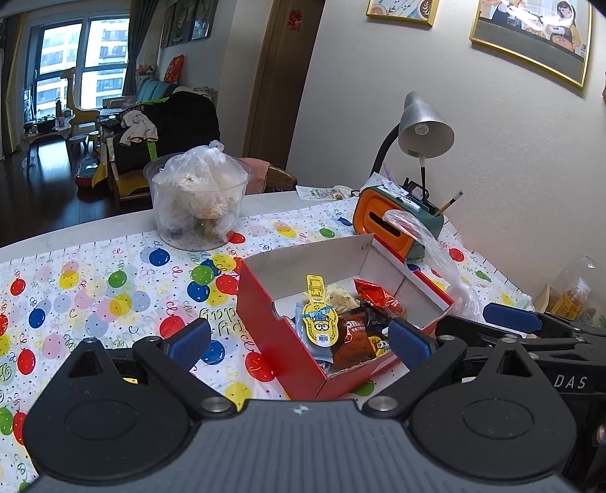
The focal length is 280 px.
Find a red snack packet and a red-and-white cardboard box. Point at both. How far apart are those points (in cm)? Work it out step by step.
Red snack packet: at (369, 291), depth ~ 48.7 cm
Red-and-white cardboard box: at (272, 278), depth ~ 45.8 cm
Offset across the image ~ 16.9 cm
Depth offset = 48.7 - 45.8 = 2.9 cm
Straight-line distance = sqrt(offset across the image**2 + depth offset**2) = sqrt(16.9**2 + 2.9**2) = 17.1 cm
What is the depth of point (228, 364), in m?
0.371
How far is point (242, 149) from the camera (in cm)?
233.3
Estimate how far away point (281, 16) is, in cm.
172.1
